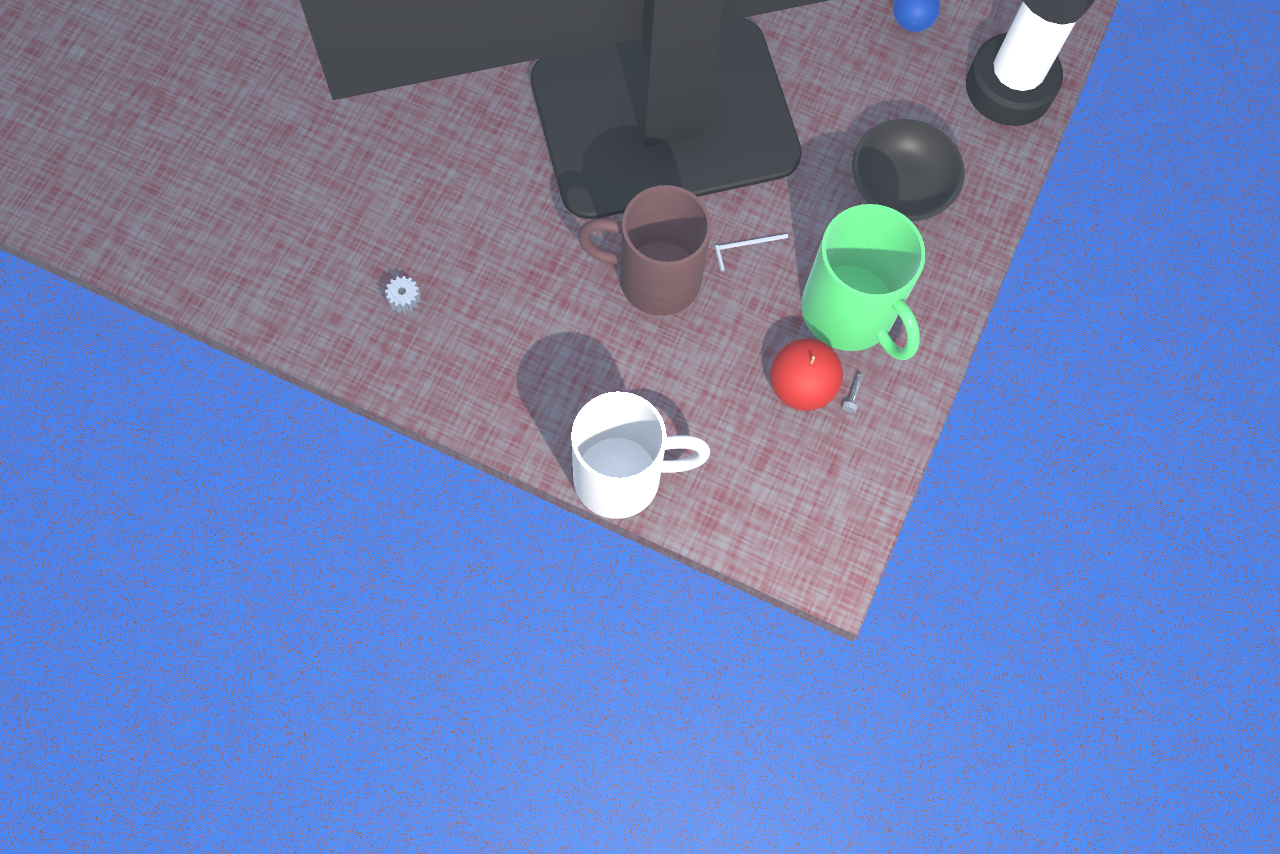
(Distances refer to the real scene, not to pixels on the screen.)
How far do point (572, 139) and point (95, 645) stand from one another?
41.50 inches

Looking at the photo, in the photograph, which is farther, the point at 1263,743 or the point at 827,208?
the point at 1263,743

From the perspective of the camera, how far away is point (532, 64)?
1230mm

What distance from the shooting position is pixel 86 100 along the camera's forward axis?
1.202 meters

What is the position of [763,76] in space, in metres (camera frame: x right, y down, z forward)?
(0.112, -0.319, 1.223)

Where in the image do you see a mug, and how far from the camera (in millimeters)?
(622, 451), 1109 millimeters

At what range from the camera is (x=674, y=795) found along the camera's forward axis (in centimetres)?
176.0

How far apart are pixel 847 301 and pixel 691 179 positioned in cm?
20.8

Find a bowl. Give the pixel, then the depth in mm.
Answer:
[908, 168], 1204 mm

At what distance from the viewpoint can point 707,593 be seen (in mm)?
1848

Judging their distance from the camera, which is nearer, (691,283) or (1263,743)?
(691,283)

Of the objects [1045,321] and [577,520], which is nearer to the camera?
[577,520]

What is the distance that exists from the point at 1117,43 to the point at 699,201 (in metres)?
1.371

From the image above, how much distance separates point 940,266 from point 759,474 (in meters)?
0.253

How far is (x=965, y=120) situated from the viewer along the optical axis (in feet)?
4.024

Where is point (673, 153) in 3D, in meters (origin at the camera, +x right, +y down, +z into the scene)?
(0.030, -0.243, 1.194)

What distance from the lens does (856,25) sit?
1.256m

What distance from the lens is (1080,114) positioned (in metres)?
2.116

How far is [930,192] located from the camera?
1.196 m
